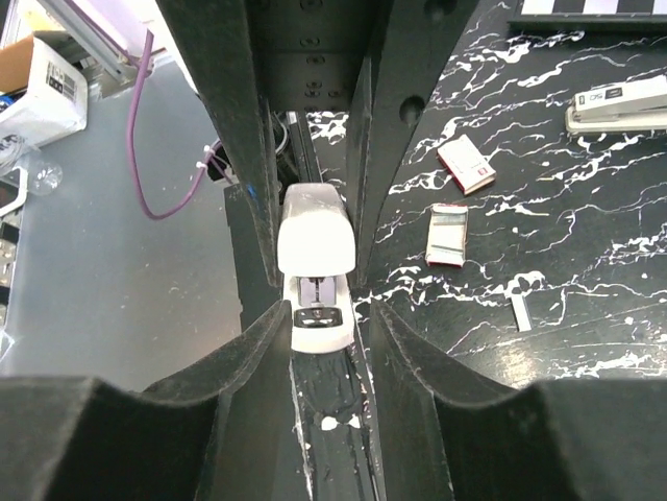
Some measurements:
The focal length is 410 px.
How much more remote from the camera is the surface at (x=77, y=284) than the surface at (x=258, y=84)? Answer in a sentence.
The surface at (x=77, y=284) is 46.8 centimetres farther back.

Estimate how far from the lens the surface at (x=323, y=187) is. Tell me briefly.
17.3 centimetres or so.

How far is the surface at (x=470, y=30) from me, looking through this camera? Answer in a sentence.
That's 56.7 centimetres.

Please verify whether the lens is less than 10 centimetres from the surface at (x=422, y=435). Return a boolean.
true

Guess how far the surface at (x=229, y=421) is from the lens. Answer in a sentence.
The camera is 6.2 centimetres from the surface at (x=229, y=421).

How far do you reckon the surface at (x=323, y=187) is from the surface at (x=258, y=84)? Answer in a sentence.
It comes to 5.6 centimetres.

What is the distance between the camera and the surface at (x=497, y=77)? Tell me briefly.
Maybe 52.6 centimetres.

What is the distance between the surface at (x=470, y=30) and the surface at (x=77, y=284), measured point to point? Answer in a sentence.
I get 67.1 centimetres.

